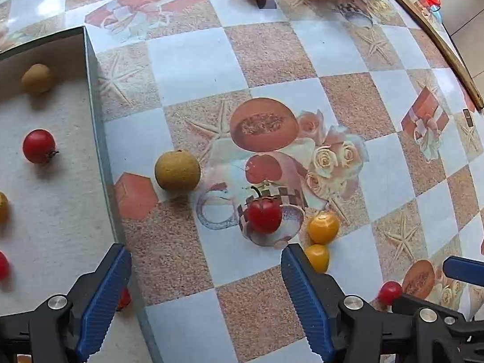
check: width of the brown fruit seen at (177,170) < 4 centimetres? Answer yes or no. Yes.
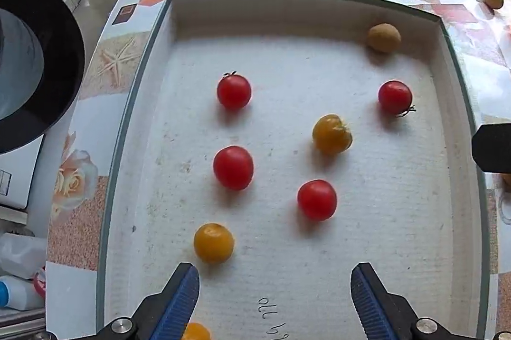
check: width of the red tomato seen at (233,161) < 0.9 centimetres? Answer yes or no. No.
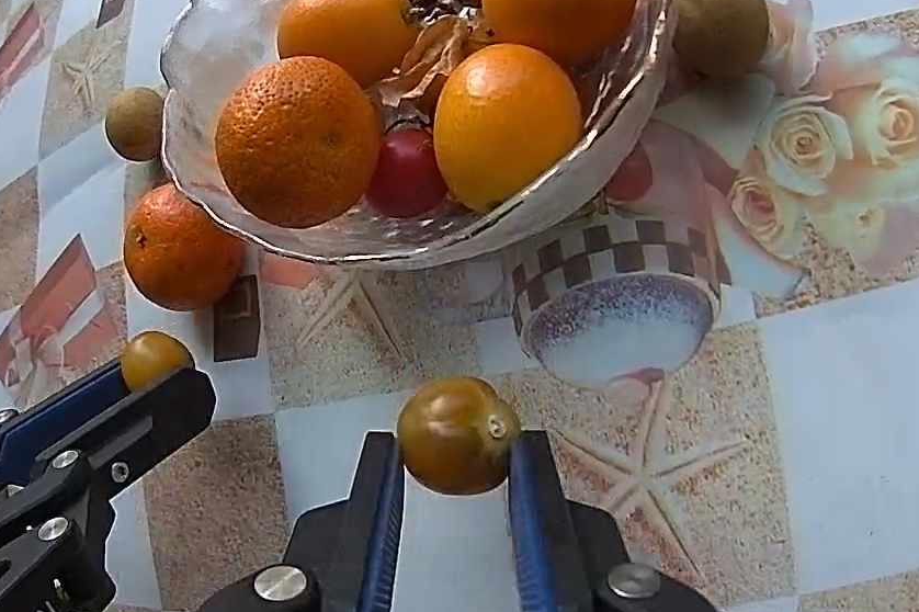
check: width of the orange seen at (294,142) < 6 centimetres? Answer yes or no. Yes.
